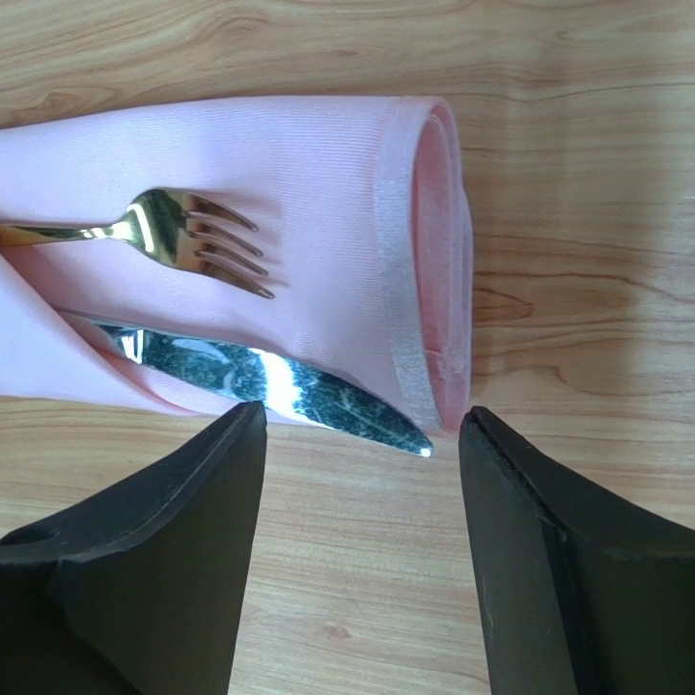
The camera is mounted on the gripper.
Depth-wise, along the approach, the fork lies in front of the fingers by 4.7 centimeters.
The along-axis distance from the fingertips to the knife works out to 1.7 centimeters.
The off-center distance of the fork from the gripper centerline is 4.9 centimeters to the left.
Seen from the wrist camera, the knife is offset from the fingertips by 3.1 centimeters to the left.
